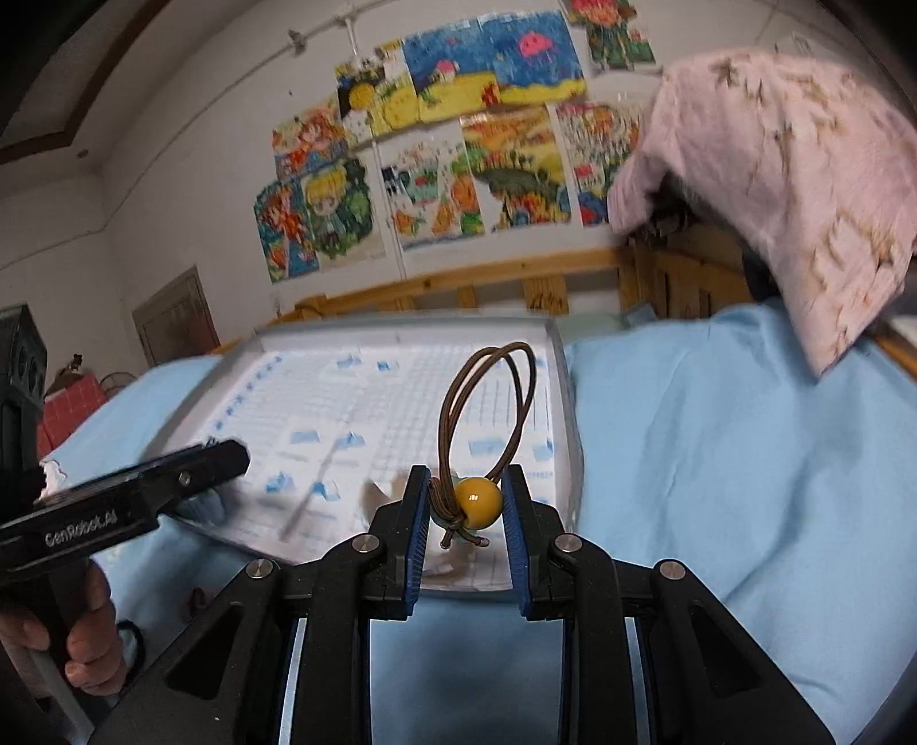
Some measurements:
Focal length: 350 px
Would you mind estimating how wide the yellow bead is?
13 millimetres
which of the light blue bedsheet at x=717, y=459 and the yellow bead does the camera see from farther away
The light blue bedsheet
Give me the direct distance from the light blue bedsheet to the yellow bead at x=479, y=502.
141 millimetres
